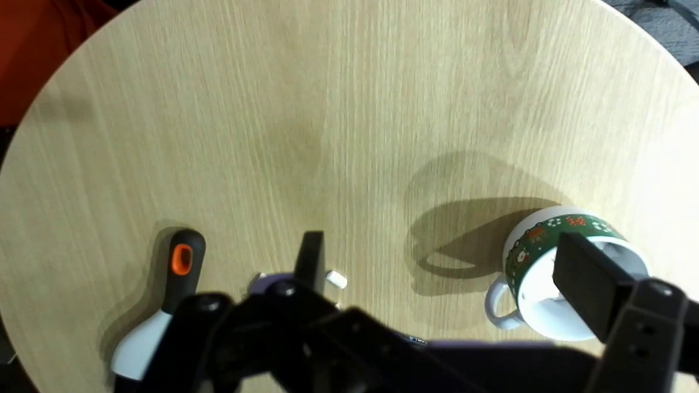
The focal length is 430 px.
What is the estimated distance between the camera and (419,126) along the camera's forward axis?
412 mm

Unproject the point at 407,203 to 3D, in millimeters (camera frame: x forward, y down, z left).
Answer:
(449, 7, -61)

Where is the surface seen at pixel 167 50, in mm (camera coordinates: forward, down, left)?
(393, -132, 165)

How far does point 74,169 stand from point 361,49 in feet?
1.053

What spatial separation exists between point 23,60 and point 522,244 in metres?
0.558

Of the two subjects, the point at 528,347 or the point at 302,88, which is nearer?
the point at 528,347

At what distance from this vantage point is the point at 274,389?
584 mm

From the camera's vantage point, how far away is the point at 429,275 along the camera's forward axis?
0.490 metres

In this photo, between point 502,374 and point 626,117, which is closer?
point 502,374

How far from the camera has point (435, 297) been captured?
504 millimetres

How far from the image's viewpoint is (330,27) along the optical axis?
14.88 inches

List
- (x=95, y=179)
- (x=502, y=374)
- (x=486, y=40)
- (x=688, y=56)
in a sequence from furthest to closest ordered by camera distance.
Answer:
1. (x=688, y=56)
2. (x=95, y=179)
3. (x=486, y=40)
4. (x=502, y=374)

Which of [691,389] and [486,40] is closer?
[486,40]

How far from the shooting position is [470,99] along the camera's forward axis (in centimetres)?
40.0

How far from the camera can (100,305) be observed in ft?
1.751

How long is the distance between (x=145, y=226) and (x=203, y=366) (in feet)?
1.435

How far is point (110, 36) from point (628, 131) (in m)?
0.490

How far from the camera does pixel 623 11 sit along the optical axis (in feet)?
3.492

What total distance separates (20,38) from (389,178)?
42.4 cm

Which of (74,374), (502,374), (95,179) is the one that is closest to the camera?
(502,374)

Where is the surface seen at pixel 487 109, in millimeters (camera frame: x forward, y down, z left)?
(403, -82, -131)

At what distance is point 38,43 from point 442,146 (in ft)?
1.493

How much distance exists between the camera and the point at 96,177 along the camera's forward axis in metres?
0.454
